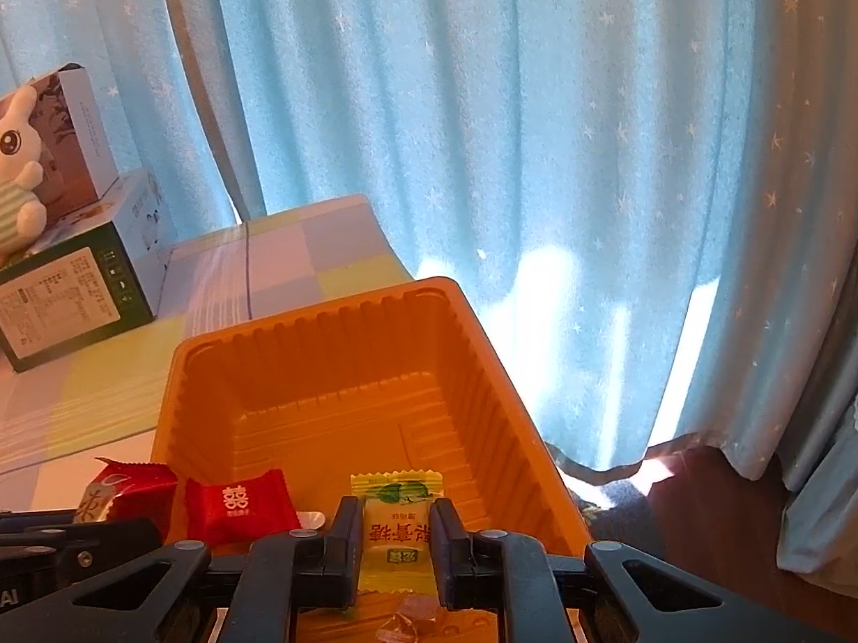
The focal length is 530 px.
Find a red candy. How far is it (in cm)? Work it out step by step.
Location: (243, 509)
Edges: (237, 481), (245, 541)
Size in pixels = sqrt((245 - 237)**2 + (541 - 481)**2) = 61 px
Actual size ~ 3.5 cm
Distance from the camera = focal length * actual size / size in pixels = 530 * 3.5 / 61 = 30.4 cm
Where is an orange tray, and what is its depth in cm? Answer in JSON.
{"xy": [394, 377], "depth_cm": 40.2}
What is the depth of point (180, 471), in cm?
29.3
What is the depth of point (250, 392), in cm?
39.1
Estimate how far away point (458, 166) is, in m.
0.727
